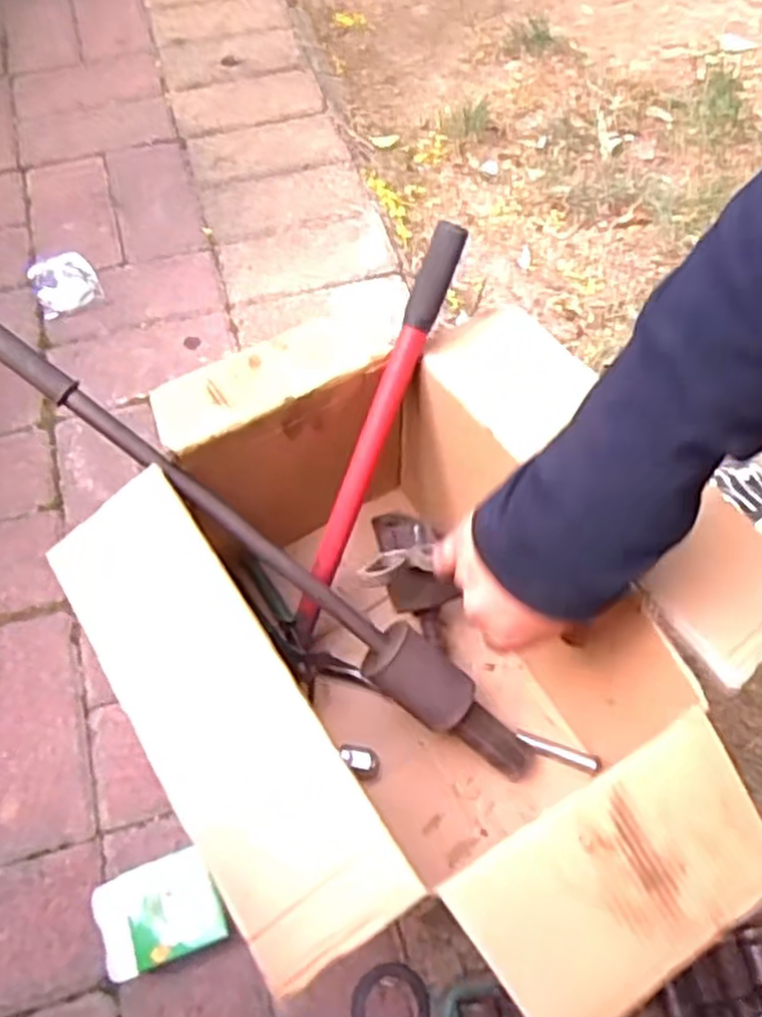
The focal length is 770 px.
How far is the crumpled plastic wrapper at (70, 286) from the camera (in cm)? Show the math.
Edge pixels: (36, 297), (95, 271)
Physical size ≈ 7.1 cm
Size in pixels = √((95 - 36)² + (297 - 271)²) = 64 px
Depth = focal length × physical size / size in pixels = 770 × 7.1 / 64 = 85.4 cm
